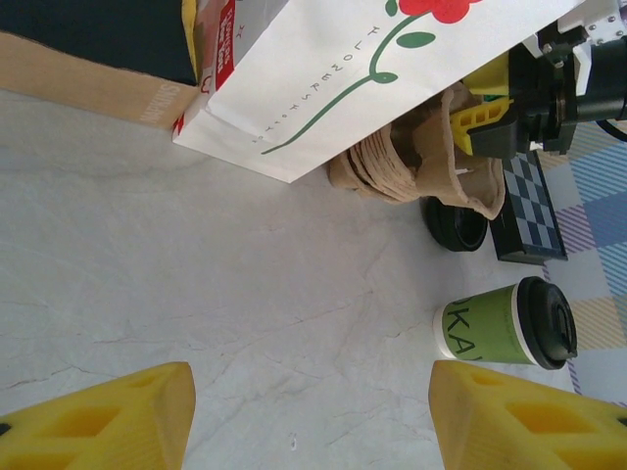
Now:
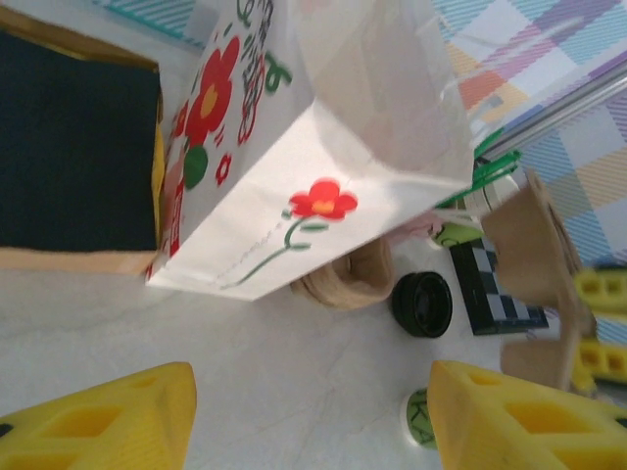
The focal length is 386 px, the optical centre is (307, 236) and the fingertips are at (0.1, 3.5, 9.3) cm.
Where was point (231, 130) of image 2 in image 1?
out of view
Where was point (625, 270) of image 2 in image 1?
out of view
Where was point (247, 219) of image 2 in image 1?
[342, 6]
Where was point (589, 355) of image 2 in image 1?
out of view
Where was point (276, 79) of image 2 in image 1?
out of view
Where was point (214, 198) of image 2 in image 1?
out of view
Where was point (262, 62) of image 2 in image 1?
out of view
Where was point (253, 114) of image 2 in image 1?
out of view
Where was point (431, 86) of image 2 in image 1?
out of view
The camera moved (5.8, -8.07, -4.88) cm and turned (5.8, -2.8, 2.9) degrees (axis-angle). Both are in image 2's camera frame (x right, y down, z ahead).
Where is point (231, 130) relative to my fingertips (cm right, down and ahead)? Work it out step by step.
In image 1: out of view, so can't triangulate
Estimated depth ≈ 24.3 cm
Right of the camera = (x - centre x) · depth / focal length = (231 - 307) · 24.3 / 386 = -4.8 cm
Down from the camera = (y - centre y) · depth / focal length = (130 - 236) · 24.3 / 386 = -6.7 cm
Offset = (right, down, depth) - fingertips = (-4.8, -6.7, 24.3) - (0.1, 3.5, 9.3) = (-4.9, -10.2, 15.0) cm
Between the fingers? no
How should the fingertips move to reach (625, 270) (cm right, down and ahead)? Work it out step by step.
In image 1: out of view, so can't triangulate
Estimated depth ≈ 23.5 cm
Right of the camera ≈ 19.6 cm
Down from the camera ≈ 2.1 cm
Offset = (right, down, depth) - fingertips = (19.6, 2.1, 23.5) - (0.1, 3.5, 9.3) = (19.5, -1.4, 14.2) cm
Between the fingers? no
